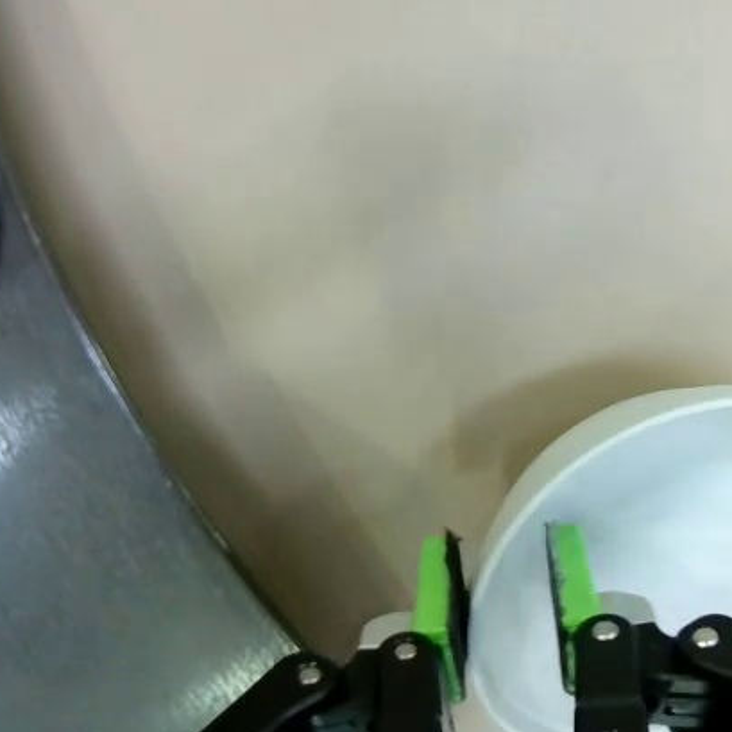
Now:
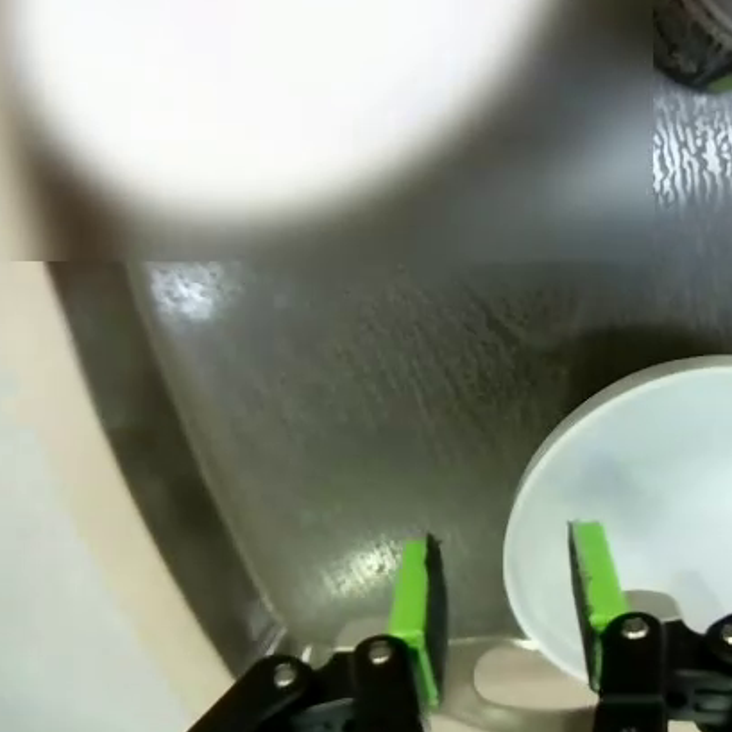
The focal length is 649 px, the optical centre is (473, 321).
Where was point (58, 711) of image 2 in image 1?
out of view
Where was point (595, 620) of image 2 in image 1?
on the gripper
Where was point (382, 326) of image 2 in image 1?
out of view
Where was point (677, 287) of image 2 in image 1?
[4, 515]
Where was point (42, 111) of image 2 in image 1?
out of view
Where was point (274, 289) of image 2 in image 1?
out of view
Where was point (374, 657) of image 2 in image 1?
on the gripper
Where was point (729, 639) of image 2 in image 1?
on the gripper
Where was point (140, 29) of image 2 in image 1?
out of view
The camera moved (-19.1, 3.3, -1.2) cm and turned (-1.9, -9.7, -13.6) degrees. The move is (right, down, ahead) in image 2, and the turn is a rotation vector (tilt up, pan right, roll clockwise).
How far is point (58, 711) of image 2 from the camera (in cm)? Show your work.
In image 1: out of view, so can't triangulate
Depth ≈ 31.5 cm
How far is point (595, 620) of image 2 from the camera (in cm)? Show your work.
In image 1: it moves with the camera, so can't triangulate
Depth ≈ 11.4 cm
